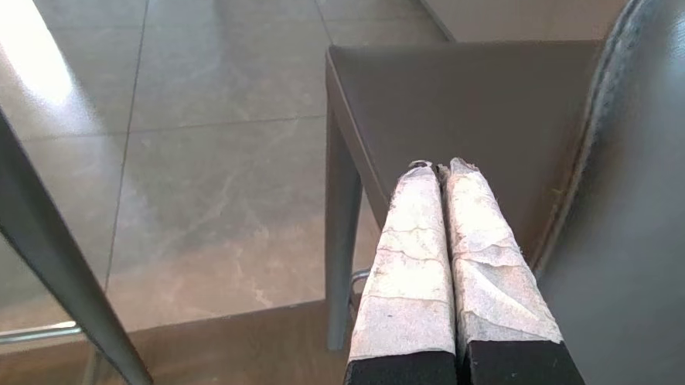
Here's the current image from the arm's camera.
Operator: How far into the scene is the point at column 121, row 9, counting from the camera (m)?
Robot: Around 1.713 m.
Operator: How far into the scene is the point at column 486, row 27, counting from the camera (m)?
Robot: Around 1.198 m.
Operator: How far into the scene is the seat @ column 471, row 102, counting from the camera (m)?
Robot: Around 0.440 m.
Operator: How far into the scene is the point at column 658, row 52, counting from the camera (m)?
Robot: Around 0.103 m.
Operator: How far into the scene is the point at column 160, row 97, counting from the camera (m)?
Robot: Around 1.384 m.
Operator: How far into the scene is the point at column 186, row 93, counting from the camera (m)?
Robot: Around 1.402 m.
